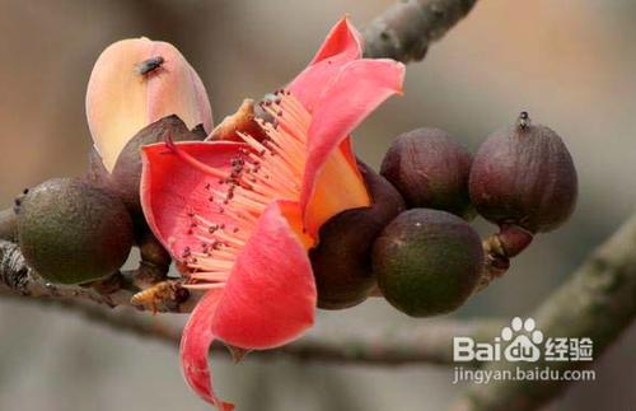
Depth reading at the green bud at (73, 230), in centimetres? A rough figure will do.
47 cm.

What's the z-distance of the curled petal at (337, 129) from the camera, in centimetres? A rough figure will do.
44 cm.

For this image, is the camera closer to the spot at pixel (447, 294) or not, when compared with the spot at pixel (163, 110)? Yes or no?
Yes.

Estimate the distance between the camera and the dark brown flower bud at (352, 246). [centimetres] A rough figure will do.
46 cm.

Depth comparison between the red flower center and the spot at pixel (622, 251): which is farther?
The spot at pixel (622, 251).

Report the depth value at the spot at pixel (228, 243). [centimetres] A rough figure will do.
48 cm.

